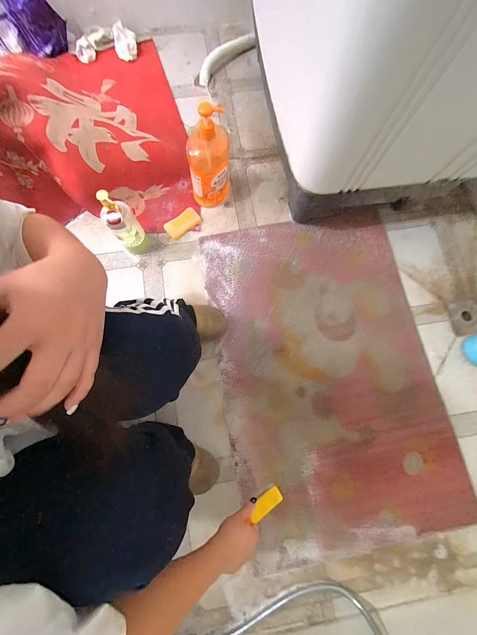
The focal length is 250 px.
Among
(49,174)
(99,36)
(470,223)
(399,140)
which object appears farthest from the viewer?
(99,36)

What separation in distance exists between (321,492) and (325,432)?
0.144m

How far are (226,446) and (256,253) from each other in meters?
0.546

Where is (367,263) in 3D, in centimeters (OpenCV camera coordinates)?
(39.1, -16.4, 75.8)

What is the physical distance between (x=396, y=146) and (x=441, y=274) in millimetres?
470

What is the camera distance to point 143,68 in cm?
89.4

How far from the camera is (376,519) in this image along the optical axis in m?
0.613

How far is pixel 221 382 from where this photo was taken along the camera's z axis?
67.3cm

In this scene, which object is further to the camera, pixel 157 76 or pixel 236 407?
pixel 157 76

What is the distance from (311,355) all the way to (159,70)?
1141 mm

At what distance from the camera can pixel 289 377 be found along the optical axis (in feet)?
2.235

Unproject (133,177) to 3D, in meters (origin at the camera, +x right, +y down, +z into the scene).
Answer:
(-0.316, -0.422, 0.758)

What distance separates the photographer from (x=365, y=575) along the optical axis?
594mm

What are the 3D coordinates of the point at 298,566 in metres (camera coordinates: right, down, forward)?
(0.142, 0.588, 0.593)

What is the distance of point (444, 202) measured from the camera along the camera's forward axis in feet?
2.589

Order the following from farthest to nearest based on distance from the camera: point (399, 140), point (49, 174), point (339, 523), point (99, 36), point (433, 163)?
point (99, 36)
point (49, 174)
point (339, 523)
point (433, 163)
point (399, 140)

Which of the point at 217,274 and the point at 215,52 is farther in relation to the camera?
the point at 215,52

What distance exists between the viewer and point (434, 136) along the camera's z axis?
1.543 ft

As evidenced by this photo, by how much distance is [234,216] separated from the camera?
78.9cm

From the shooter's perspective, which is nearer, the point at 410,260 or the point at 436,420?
the point at 436,420

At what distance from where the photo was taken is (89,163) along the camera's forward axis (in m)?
0.705

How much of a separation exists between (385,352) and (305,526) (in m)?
0.484

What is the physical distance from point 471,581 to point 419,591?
5.07 inches
